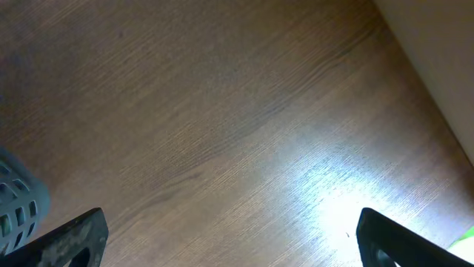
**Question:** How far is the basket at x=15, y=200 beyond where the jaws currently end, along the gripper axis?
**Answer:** About 4.7 inches.

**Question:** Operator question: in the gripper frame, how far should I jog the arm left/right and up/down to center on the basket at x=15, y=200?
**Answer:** 8.9 inches to the left, 3.7 inches down.

